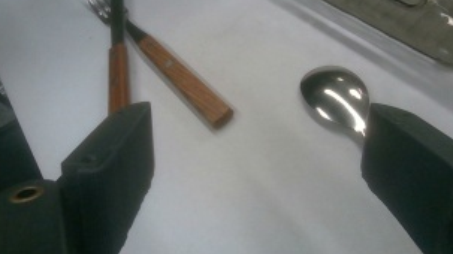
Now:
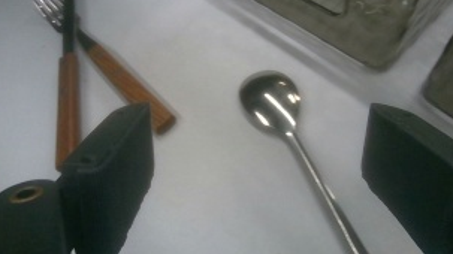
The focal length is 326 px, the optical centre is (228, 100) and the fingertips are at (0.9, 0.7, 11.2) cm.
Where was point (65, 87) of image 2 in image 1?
[115, 78]
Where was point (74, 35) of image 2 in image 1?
[122, 26]
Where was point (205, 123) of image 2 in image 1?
[264, 118]
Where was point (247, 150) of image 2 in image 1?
[310, 146]
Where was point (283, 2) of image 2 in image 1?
out of view
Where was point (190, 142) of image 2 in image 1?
[249, 137]
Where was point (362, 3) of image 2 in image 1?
out of view
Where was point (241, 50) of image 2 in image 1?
[299, 44]
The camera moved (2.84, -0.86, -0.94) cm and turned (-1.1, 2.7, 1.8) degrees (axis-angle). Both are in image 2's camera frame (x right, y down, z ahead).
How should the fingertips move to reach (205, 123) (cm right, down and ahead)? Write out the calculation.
Match in image 1: (264, 118)
Lens distortion: small
Corrected for the turn = (264, 118) rotated by (1.1, -2.7, -1.8) degrees = (249, 111)
Disparity in x = 249 - 205 = 44 px
Pixels from centre = 249 - 228 = 21 px
Depth = (focal length * move right - pixels from centre * move ahead) / disparity = (326 * 2.84 - 21 * (-0.94)) / 44 = (925.84 - (-19.74)) / 44 = 945.58 / 44 = 21.5 cm
Right of the camera = (x - centre x) * depth / focal length = (205 - 228) * 21.5 / 326 = -1.5 cm
Down from the camera = (y - centre y) * depth / focal length = (123 - 100) * 21.5 / 326 = 1.5 cm
Offset = (right, down, depth) - fingertips = (-1.5, 1.5, 21.5) - (0.9, 0.7, 11.2) = (-2.4, 0.8, 10.3) cm
If I closed now, would that point be between the fingertips? no
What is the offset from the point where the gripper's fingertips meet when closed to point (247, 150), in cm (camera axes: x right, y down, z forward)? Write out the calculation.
Match in image 1: (310, 146)
Lens distortion: small
Corrected for the turn = (310, 146) rotated by (1.1, -2.7, -1.8) degrees = (295, 137)
Disparity in x = 295 - 247 = 48 px
Pixels from centre = 295 - 228 = 67 px
Depth = (focal length * move right - pixels from centre * move ahead) / disparity = (326 * 2.84 - 67 * (-0.94)) / 48 = (925.84 - (-62.98)) / 48 = 988.82 / 48 = 20.6 cm
Right of the camera = (x - centre x) * depth / focal length = (247 - 228) * 20.6 / 326 = 1.2 cm
Down from the camera = (y - centre y) * depth / focal length = (150 - 100) * 20.6 / 326 = 3.2 cm
Offset = (right, down, depth) - fingertips = (1.2, 3.2, 20.6) - (0.9, 0.7, 11.2) = (0.3, 2.5, 9.4) cm
If I closed now, would that point be between the fingertips? no
